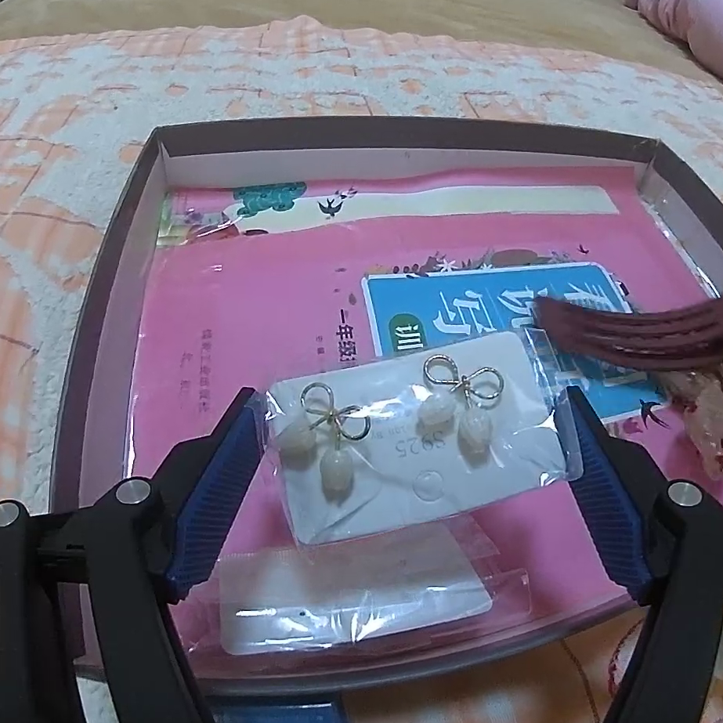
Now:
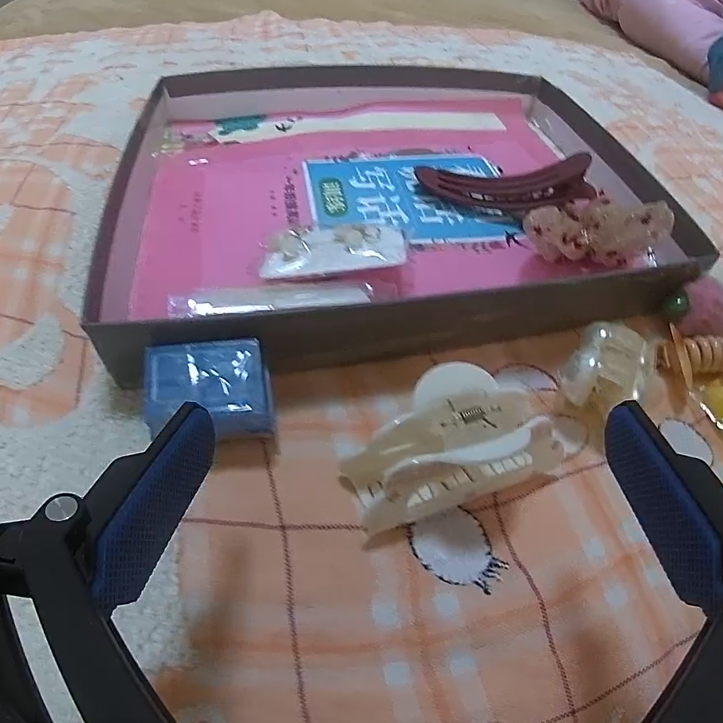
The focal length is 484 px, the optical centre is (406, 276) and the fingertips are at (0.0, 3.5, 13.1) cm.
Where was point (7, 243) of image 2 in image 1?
out of view
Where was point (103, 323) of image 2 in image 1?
[94, 670]
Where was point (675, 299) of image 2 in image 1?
out of view
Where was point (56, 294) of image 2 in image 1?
[19, 496]
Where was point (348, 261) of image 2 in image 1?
[451, 507]
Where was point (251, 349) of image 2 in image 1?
[325, 714]
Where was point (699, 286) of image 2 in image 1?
out of view
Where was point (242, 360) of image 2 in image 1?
out of view
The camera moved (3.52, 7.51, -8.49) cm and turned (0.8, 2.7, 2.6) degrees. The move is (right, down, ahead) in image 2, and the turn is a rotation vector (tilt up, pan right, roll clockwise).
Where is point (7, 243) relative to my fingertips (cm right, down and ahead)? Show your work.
Match in image 1: out of view, so can't triangulate
Estimated depth ~ 20.1 cm
Right of the camera ~ -22.3 cm
Down from the camera ~ -1.8 cm
Offset = (right, down, depth) - fingertips = (-22.3, -1.8, 20.1) - (0.0, 3.5, 13.1) = (-22.3, -5.3, 7.0) cm
Would closing now pinch that exact spot? no
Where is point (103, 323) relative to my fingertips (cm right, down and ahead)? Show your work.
Match in image 1: (94, 670)
Lens distortion: too large to triangulate
Estimated depth ~ 14.0 cm
Right of the camera ~ -10.2 cm
Down from the camera ~ 1.6 cm
Offset = (right, down, depth) - fingertips = (-10.2, 1.6, 14.0) - (0.0, 3.5, 13.1) = (-10.2, -1.9, 0.9) cm
Would closing now pinch that exact spot? no
